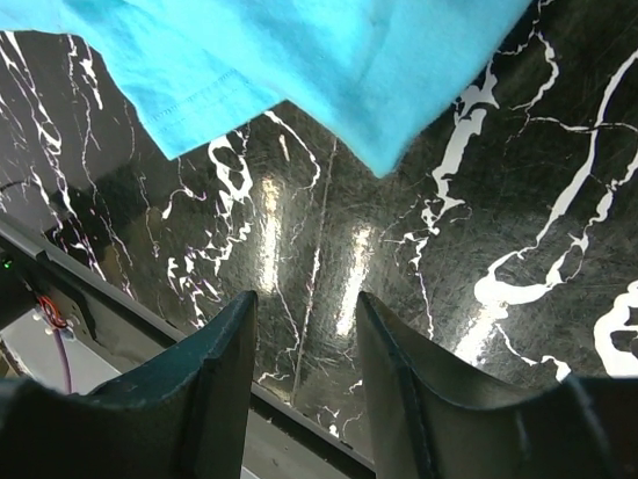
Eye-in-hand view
Question: need distance the point at [499, 461] to the cyan shirt near [317, 40]
Give it in inches. A rough figure will do. Don't use digits.
Answer: Five inches

Question: How far away does the cyan shirt near [317, 40] sit from the point where this was shot? Give it in inches. A rough figure will do. Don't use digits.
Answer: Five inches

Question: Depth to the point at [372, 176], please. Give it in inches. A rough figure will do. Don't use digits.
Answer: Seven inches

Question: From the camera, how far is the point at [175, 20]? Give it in inches. A rough figure will do. Don't use digits.
Answer: Six inches

Question: Distance, the point at [175, 20] to the point at [408, 343]? Give it in inches. A rough figure will do. Don't use digits.
Answer: Five inches

